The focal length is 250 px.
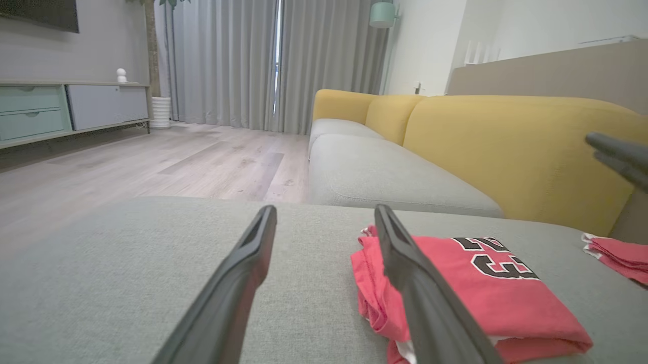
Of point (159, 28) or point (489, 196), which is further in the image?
point (159, 28)

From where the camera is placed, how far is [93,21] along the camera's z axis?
6.711 feet

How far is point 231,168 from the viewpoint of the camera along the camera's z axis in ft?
6.026

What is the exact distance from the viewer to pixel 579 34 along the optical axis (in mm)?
1099

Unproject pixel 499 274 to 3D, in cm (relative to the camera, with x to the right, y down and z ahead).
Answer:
(18.8, 8.7, 25.7)

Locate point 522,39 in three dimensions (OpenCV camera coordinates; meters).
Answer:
(1.214, -0.944, 1.439)

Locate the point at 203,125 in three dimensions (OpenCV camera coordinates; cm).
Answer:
(-169.0, -96.7, 346.6)

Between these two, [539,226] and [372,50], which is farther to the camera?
[372,50]

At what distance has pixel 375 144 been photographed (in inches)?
52.18

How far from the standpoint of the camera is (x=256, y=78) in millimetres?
3418

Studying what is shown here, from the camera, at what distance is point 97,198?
1.173 m

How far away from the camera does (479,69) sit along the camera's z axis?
1439 mm

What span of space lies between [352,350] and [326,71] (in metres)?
3.706

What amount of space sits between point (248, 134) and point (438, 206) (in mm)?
2856

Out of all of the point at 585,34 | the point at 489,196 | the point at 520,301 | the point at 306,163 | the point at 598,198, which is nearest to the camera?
the point at 520,301

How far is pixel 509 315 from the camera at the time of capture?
0.211m

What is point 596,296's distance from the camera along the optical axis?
11.74 inches

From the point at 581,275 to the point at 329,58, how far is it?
362.3 centimetres

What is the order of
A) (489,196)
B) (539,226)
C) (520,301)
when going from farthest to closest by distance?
1. (489,196)
2. (539,226)
3. (520,301)

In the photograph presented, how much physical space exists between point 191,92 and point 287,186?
278.4cm

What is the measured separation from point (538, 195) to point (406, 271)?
0.840 metres

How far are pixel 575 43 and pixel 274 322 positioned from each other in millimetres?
1773

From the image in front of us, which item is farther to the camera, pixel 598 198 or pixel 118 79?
pixel 118 79
